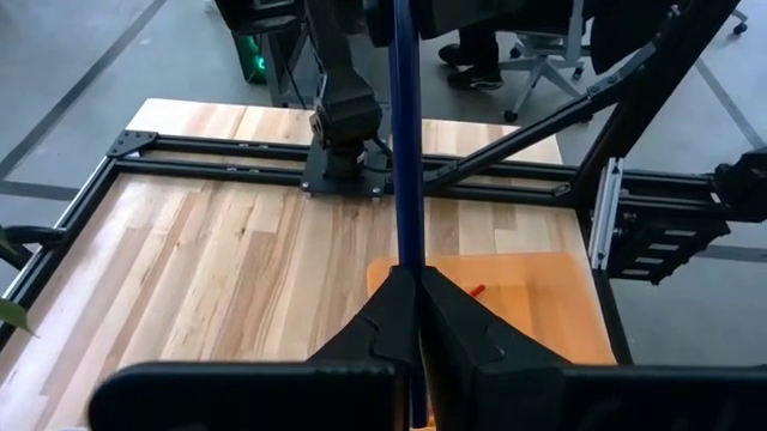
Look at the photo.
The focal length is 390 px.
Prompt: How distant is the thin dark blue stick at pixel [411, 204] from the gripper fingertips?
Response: 2.4 cm in a straight line.

